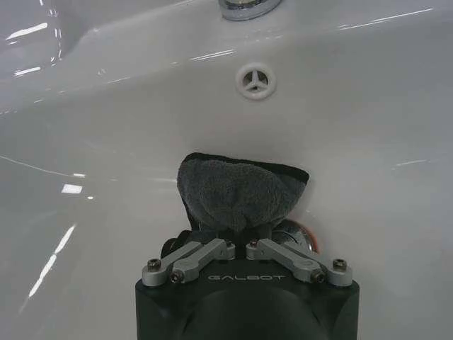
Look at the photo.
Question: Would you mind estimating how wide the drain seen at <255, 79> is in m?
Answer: 0.028 m

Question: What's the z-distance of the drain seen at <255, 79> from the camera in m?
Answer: 0.196 m

